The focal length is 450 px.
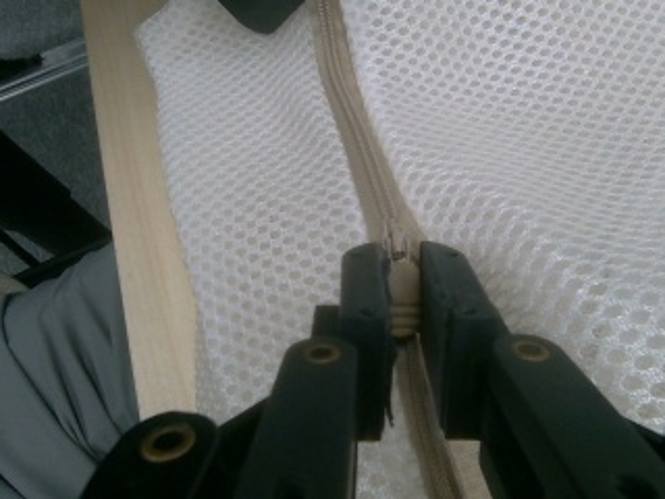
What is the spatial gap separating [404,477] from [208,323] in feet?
0.254

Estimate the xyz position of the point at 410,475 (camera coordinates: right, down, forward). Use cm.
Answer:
(1.5, 4.5, 8.8)

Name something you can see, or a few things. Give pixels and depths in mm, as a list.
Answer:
- zipper [360,156]: 144 mm

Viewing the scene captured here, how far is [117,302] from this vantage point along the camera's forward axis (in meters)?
0.229

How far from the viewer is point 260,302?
0.452 feet

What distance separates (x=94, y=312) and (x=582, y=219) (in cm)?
22.0

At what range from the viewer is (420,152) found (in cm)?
14.6

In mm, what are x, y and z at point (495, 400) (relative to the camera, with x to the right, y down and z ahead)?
(24, 22, 64)

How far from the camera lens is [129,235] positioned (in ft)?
0.584

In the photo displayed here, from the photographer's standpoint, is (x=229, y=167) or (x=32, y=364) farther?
(x=32, y=364)

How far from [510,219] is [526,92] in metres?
0.053

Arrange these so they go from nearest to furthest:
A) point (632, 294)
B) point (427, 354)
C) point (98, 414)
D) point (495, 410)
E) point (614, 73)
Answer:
1. point (495, 410)
2. point (427, 354)
3. point (632, 294)
4. point (614, 73)
5. point (98, 414)

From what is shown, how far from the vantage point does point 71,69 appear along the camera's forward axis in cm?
119.4

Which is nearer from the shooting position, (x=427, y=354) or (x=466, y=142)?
(x=427, y=354)

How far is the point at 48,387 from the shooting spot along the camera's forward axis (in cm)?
22.2

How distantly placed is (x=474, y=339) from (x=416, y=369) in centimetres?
2.6

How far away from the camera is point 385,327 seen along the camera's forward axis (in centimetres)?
7.1

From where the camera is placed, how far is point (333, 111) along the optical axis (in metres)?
0.154
